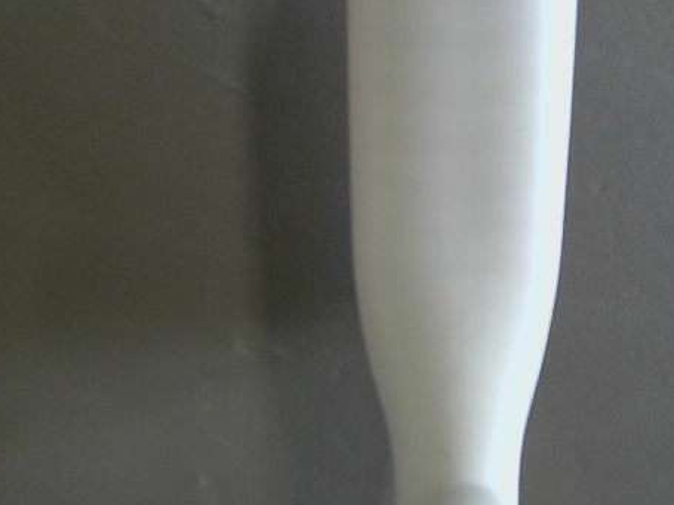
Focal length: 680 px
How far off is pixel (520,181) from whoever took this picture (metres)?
0.138m.
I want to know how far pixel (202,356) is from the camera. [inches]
7.9in.
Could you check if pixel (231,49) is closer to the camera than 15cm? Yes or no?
No.
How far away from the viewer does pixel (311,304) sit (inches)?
7.8in.
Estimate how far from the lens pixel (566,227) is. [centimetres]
19.1cm.
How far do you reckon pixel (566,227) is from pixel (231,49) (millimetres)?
106mm.
